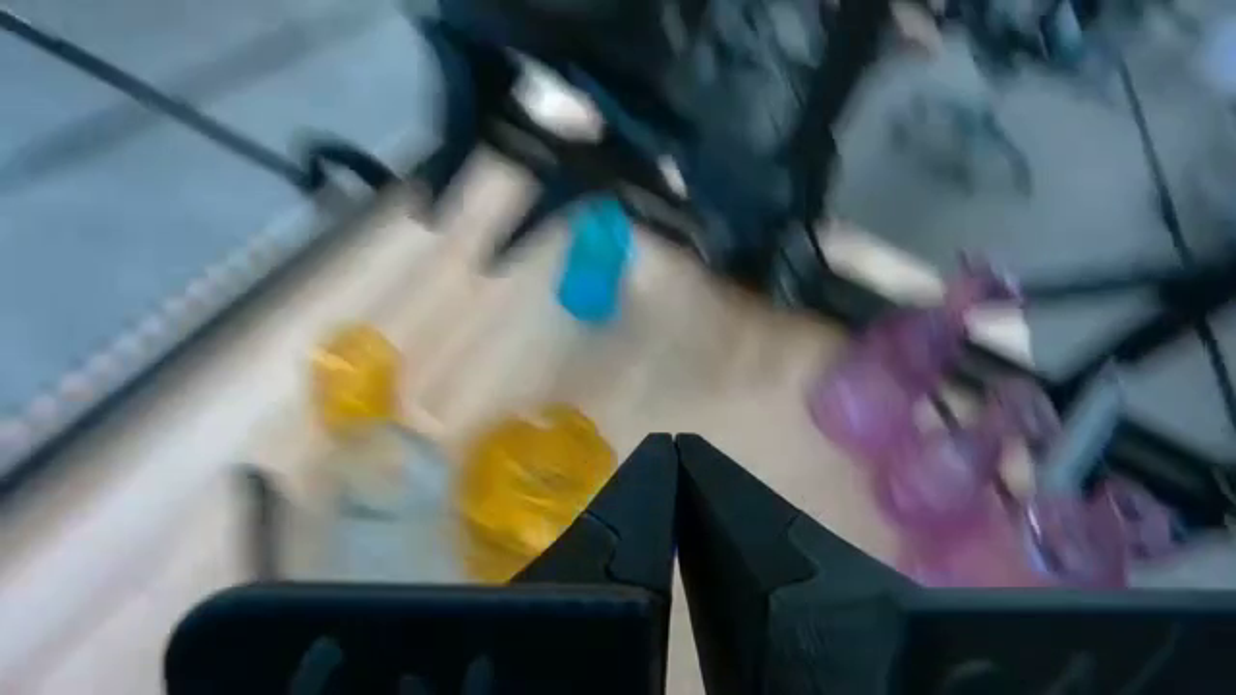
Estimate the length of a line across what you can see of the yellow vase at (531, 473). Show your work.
Actual span ≈ 6.7 cm
Edges: (468, 537), (585, 420)
Apparent span = √((585 - 468)² + (537 - 420)²) = 165 px
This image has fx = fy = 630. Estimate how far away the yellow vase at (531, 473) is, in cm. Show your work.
Distance from the camera = focal length × actual span / apparent span = 630 × 6.7 / 165 = 25.6 cm
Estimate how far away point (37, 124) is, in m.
1.678
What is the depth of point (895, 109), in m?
2.914
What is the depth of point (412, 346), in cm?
54.8
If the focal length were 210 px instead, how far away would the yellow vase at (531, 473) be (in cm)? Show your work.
Distance from the camera = focal length × actual span / apparent span = 210 × 6.7 / 165 = 8.5 cm
